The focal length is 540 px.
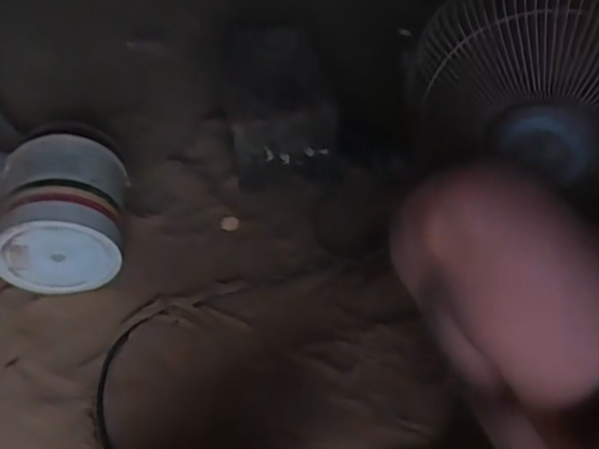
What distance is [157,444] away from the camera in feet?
2.291

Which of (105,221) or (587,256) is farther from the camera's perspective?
(105,221)

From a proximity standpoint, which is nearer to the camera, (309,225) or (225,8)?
(309,225)

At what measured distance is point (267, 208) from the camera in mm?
989

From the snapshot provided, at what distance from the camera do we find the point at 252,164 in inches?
38.61

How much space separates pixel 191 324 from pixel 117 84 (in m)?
0.727

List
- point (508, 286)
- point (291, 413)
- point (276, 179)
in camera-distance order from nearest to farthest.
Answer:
1. point (508, 286)
2. point (291, 413)
3. point (276, 179)

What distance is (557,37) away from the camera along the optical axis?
452 mm

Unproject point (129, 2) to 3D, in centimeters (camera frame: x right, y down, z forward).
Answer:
(-39.7, -52.0, 126.8)

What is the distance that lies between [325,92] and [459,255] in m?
0.648

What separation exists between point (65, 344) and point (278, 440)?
344 millimetres

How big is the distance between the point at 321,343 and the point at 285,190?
13.08 inches

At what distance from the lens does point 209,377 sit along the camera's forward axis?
750 mm

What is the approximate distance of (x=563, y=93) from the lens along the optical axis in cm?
47.4

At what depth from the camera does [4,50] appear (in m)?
1.188

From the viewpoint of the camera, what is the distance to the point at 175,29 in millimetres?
1246

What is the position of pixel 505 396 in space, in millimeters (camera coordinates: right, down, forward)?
(159, 133, 409)

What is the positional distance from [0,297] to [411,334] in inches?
24.63

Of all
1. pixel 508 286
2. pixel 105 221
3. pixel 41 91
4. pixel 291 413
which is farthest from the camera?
pixel 41 91

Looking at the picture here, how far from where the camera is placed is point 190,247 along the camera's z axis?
91.6cm

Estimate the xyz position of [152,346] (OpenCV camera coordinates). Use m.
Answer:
(-0.213, 0.178, 0.785)

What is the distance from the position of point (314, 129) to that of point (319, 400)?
0.471 metres

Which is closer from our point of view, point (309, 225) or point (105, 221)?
point (105, 221)
